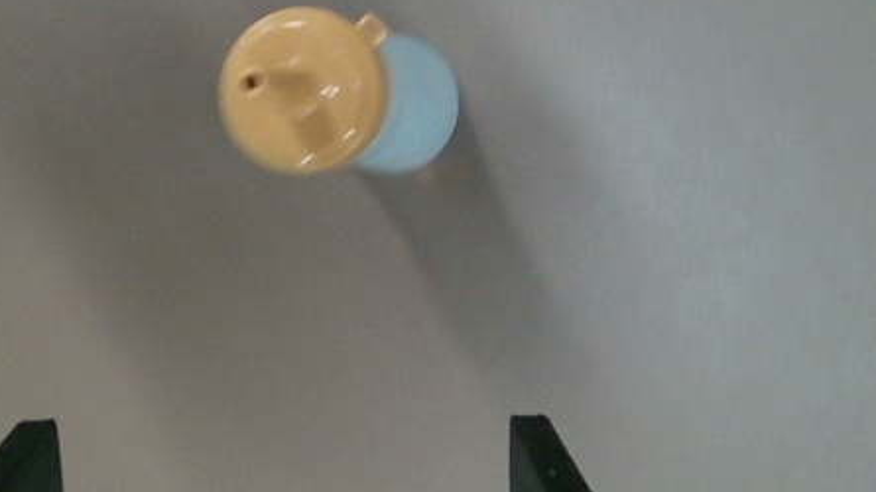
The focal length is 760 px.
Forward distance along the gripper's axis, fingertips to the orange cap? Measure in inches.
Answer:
3.0 inches
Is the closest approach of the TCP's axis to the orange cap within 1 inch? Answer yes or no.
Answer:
no
